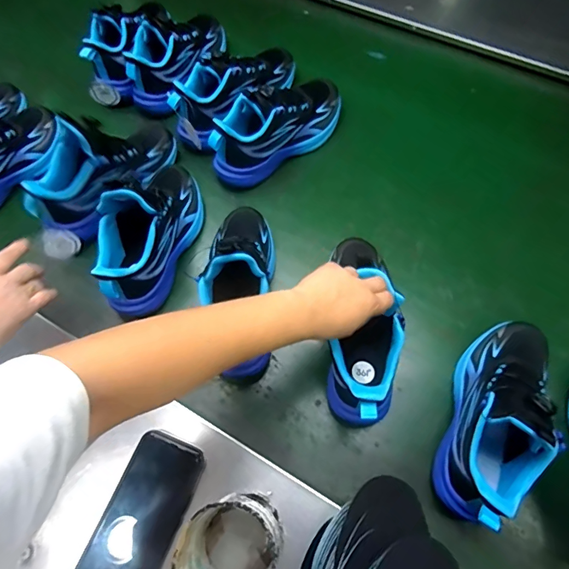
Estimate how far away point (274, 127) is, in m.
0.605
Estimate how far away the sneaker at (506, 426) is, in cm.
45.2
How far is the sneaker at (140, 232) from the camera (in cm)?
55.6
